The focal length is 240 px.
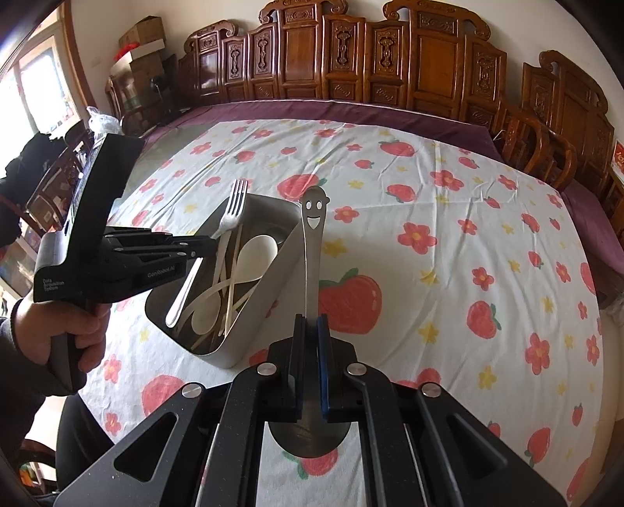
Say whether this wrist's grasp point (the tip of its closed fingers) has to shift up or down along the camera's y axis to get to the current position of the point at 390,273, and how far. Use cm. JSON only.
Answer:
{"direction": "up", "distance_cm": 2.3}

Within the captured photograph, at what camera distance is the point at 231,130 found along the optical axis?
2.019ft

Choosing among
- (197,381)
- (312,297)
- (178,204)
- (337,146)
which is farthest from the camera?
(337,146)

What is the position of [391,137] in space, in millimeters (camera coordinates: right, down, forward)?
(193, -300, 496)

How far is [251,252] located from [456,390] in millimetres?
287

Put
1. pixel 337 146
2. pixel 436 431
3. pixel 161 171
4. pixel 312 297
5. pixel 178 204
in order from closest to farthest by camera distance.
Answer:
pixel 436 431, pixel 312 297, pixel 178 204, pixel 337 146, pixel 161 171

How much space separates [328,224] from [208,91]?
5.466ft

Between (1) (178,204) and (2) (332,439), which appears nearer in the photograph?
(2) (332,439)

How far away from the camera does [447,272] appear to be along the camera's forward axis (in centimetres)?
27.5

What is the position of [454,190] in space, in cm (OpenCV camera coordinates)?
(26.1, -13.2, 36.8)

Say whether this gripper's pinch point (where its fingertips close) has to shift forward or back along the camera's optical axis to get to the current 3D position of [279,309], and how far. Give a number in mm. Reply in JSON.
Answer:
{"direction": "forward", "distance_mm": 141}

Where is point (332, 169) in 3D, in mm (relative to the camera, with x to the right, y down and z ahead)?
(41, -176, 425)

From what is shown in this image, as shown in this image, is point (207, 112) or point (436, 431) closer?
point (436, 431)

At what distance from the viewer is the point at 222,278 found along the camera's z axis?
0.945ft

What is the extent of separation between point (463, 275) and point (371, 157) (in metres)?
0.298

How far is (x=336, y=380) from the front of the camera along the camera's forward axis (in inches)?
3.05

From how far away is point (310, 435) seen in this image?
9.0cm

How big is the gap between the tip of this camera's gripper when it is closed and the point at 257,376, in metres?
0.058

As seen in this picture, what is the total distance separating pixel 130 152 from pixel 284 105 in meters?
1.187

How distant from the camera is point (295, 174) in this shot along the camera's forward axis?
42.4 centimetres

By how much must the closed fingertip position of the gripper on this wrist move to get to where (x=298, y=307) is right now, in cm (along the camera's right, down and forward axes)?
(-1.5, 1.4, 14.0)

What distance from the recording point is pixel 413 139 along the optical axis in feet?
1.605

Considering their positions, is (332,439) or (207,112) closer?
(332,439)

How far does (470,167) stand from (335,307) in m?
0.441

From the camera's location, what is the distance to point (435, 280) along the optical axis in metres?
0.270

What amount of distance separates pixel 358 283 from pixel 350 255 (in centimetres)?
4.3

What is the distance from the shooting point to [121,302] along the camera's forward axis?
29.3 centimetres
